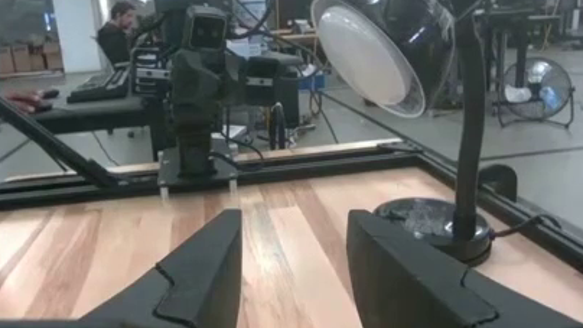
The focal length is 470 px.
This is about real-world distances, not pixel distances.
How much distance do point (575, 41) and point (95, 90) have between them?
4.388 m

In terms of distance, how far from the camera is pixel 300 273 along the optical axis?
1.614ft

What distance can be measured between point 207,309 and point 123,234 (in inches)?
22.59

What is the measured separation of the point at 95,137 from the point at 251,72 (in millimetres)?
638

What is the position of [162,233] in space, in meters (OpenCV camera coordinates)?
(-0.167, 0.089, 0.597)

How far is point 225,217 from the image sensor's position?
0.328ft

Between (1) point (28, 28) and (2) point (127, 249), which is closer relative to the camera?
(2) point (127, 249)

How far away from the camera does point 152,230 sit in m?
0.602

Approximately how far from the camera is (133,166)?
0.793 m

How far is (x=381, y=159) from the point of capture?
2.633 ft

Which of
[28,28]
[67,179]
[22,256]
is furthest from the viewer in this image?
[28,28]

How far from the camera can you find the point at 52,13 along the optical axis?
413.7cm

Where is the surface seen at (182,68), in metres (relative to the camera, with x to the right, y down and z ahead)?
(-0.130, -0.113, 0.545)

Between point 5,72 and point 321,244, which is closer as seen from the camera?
point 321,244

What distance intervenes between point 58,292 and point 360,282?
0.463m

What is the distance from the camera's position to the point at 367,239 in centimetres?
9.3

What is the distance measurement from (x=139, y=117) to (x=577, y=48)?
4.507 m

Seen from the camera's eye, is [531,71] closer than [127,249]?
No

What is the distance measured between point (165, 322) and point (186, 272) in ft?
0.048

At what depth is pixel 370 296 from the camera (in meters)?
0.093

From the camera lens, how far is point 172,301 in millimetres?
63

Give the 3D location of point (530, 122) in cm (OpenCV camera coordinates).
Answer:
(197.6, -35.2, 405.0)

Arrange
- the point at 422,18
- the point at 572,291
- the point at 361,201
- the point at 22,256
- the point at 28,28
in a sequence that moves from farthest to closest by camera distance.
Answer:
1. the point at 28,28
2. the point at 361,201
3. the point at 22,256
4. the point at 572,291
5. the point at 422,18
